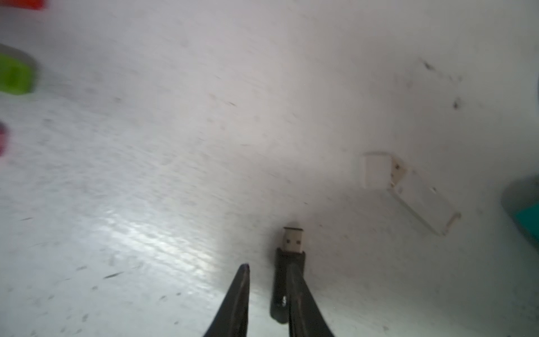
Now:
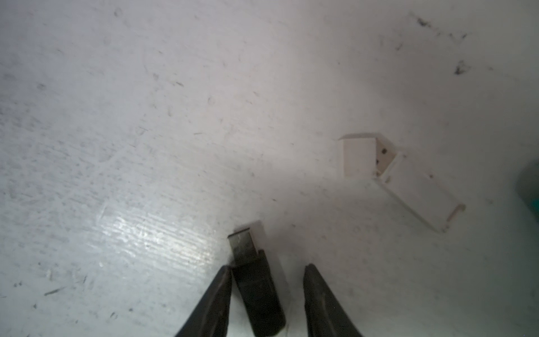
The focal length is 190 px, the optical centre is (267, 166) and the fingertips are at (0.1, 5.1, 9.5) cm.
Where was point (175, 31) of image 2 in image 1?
[231, 62]
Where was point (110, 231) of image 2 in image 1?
[166, 225]
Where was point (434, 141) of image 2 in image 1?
[437, 160]
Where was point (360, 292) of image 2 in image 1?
[374, 285]
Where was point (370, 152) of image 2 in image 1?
[386, 168]
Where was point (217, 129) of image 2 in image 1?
[261, 143]
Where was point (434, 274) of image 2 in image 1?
[434, 271]
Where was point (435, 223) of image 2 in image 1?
[437, 227]
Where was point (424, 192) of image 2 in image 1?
[429, 201]
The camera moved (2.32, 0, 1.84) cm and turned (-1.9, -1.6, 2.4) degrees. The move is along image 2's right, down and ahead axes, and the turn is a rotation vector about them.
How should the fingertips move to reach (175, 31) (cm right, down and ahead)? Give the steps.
In image 1: (231, 62)
Lens distortion: small
Without the rotation = (231, 62) rotated by (1.9, 1.6, -2.4) degrees = (231, 56)
Parallax in x = 231 - 175 = 56 px
Pixels from centre = 231 - 267 = -36 px
Depth = (focal length * move right - pixels from centre * move ahead) / parallax = (190 * 2.32 - (-36) * 1.84) / 56 = (440.8 - (-66.24)) / 56 = 507.04 / 56 = 9.1 cm
Right of the camera: about -4.4 cm
Down from the camera: about -6.0 cm
From the fingertips = (right, down, depth) - fingertips = (-4.4, -6.0, 9.1) - (0.1, 5.1, 9.5) = (-4.5, -11.1, -0.4) cm
Would the fingertips close on that exact spot? no
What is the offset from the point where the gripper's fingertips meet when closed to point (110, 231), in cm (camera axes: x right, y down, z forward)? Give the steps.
In image 1: (166, 225)
Lens distortion: small
Without the rotation = (166, 225) rotated by (1.9, 1.6, -2.4) degrees = (176, 221)
Parallax in x = 176 - 110 = 66 px
Pixels from centre = 176 - 267 = -91 px
Depth = (focal length * move right - pixels from centre * move ahead) / parallax = (190 * 2.32 - (-91) * 1.84) / 66 = (440.8 - (-167.44)) / 66 = 608.24 / 66 = 9.2 cm
Right of the camera: about -7.6 cm
Down from the camera: about 3.0 cm
From the fingertips = (right, down, depth) - fingertips = (-7.6, 3.0, 9.2) - (0.1, 5.1, 9.5) = (-7.7, -2.1, -0.3) cm
Would the fingertips close on that exact spot? no
